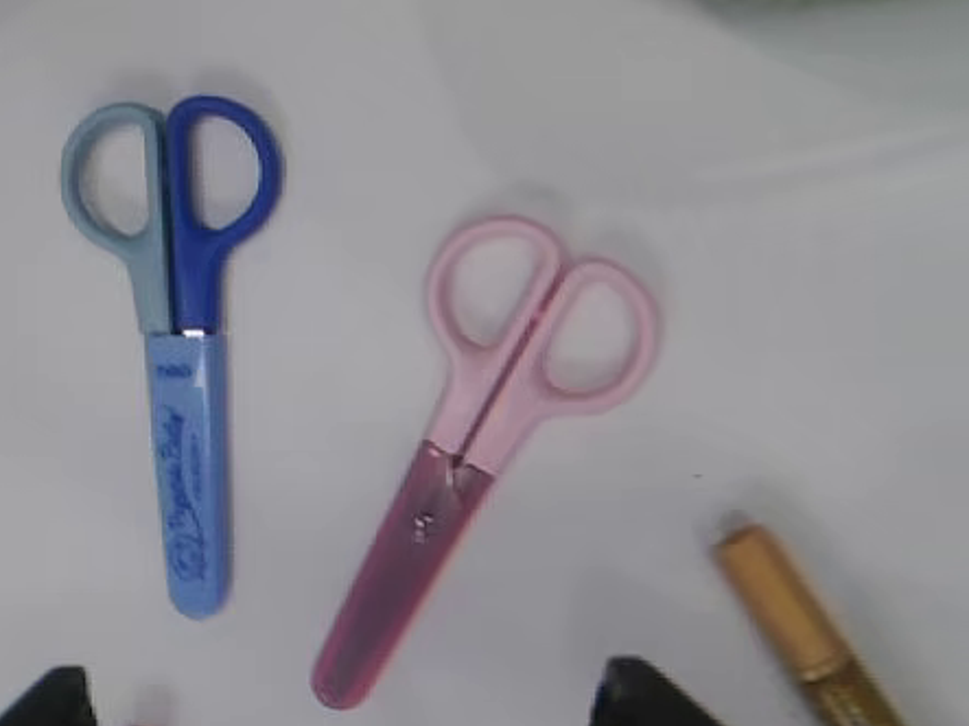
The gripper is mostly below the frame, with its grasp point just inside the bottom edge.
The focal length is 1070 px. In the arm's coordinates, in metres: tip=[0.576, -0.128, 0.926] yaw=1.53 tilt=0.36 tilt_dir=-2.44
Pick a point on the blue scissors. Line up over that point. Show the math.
Blue scissors: at (171, 368)
Where the gripper would land: (464, 489)
Gap right in the picture ≈ -0.071 m
Gap up in the picture ≈ 0.027 m
Picture right, in the arm's axes = (cos(yaw), sin(yaw)) = (cos(1.53), sin(1.53)) = (0.041, 0.999)
Picture up, in the arm's axes = (-sin(yaw), cos(yaw)) = (-0.999, 0.041)
Move = gap right × picture right + gap up × picture up = -0.071 × (0.041, 0.999) + 0.027 × (-0.999, 0.041) = (-0.030, -0.070) m
Goal = tip + move = (0.576, -0.128) + (-0.030, -0.070) = (0.546, -0.198) m
Distance to move = √((-0.030)² + (-0.070)²) = 0.076 m
Lined up before moving (within 0.02 m)? 0.076 ≥ 0.02, so no
